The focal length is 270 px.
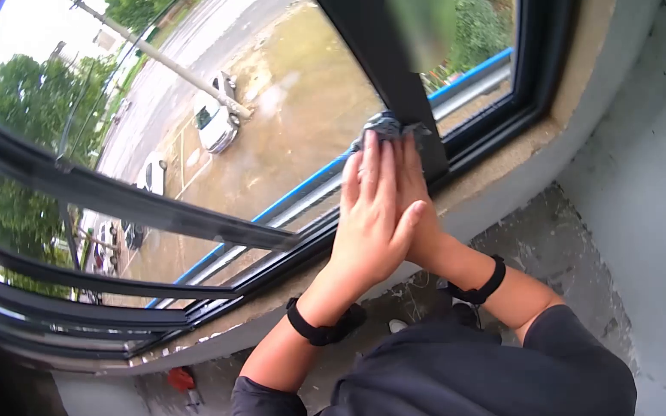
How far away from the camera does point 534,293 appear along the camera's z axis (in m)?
0.30

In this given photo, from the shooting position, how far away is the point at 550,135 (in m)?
0.41

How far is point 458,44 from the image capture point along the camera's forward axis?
4.13 meters

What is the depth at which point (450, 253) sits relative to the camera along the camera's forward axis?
329 mm

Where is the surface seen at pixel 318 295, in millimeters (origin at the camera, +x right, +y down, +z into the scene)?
(-18, 104, 306)

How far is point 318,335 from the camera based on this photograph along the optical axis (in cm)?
30.1

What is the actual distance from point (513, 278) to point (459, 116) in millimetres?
383

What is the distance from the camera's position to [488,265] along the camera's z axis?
1.076 ft

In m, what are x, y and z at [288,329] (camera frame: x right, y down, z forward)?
(-0.061, 0.156, 0.313)

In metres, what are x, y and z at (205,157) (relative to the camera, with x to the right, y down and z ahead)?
(-4.828, -1.791, 8.963)

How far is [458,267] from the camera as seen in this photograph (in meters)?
0.33

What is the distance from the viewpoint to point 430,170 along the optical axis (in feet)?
1.54

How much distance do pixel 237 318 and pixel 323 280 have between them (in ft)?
1.83

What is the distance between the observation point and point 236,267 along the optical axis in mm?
775

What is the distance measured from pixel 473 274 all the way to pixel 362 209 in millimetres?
187
